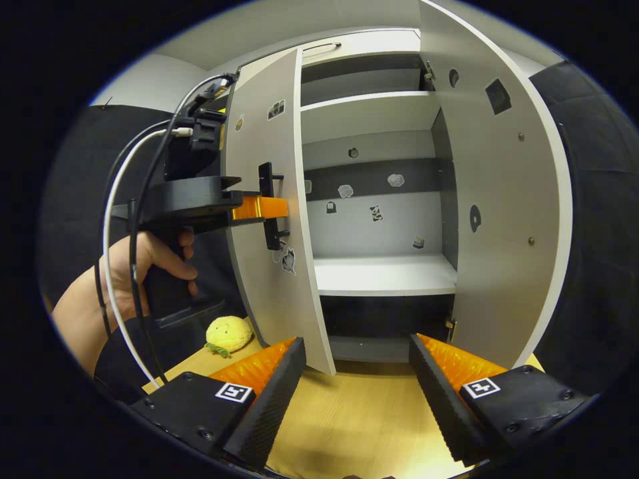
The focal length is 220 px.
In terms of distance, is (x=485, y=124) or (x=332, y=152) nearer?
(x=485, y=124)

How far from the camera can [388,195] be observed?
2.047ft

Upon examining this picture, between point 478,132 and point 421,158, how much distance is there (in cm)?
42.7

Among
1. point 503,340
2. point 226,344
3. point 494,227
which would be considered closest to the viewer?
point 503,340

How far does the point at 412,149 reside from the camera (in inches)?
22.24

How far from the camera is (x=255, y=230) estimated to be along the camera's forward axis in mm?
409

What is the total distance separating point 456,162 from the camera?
0.288m

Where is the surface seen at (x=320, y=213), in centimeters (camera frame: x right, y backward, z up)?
(0.2, -72.3, 10.2)

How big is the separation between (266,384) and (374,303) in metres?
0.645

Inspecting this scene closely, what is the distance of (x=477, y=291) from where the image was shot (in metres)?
0.233

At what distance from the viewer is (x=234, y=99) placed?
0.414 metres

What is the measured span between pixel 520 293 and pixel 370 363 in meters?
0.524

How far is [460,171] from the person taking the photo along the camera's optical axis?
0.279 metres

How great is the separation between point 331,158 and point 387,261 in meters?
0.426

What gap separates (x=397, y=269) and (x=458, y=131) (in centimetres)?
39.4

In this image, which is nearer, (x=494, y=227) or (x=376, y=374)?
(x=494, y=227)

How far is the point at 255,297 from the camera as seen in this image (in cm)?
49.6

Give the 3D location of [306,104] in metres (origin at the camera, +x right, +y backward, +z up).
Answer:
(-0.074, -0.662, 0.579)

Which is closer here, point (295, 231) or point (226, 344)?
point (295, 231)

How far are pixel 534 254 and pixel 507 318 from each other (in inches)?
3.44

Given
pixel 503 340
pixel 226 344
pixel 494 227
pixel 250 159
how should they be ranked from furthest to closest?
pixel 226 344, pixel 250 159, pixel 494 227, pixel 503 340

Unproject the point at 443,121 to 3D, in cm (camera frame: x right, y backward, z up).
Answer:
(27.5, -36.5, 32.2)

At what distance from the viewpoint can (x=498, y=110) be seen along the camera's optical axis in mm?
109
